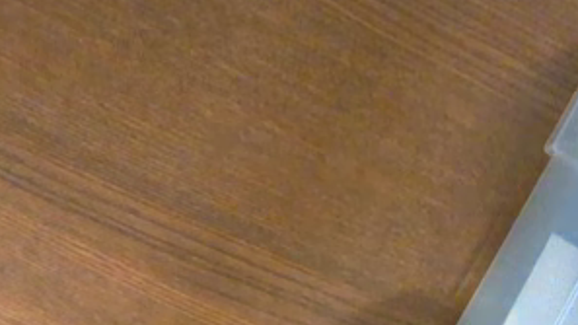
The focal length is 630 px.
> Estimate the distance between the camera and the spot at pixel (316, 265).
~350 millimetres
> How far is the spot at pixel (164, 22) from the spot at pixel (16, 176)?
~117 millimetres
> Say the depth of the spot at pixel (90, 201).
~331 millimetres
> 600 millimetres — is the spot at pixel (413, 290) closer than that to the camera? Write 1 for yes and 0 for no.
1
